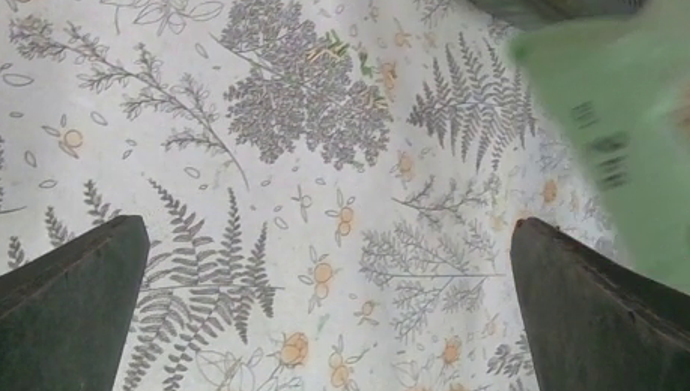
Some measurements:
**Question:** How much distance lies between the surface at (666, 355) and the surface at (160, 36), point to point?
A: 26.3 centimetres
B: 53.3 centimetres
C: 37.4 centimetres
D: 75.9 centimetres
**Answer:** A

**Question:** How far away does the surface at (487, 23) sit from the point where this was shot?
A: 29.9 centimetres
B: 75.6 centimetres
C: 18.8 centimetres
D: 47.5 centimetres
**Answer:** D

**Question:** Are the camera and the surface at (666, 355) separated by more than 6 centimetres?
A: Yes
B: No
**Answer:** A

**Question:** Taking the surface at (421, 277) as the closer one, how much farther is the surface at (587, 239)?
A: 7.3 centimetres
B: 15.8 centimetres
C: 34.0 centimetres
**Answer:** B

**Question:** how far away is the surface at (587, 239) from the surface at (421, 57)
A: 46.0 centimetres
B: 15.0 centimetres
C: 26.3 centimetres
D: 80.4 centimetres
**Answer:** C

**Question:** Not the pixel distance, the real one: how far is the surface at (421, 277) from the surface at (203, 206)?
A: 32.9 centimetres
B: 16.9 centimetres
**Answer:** B

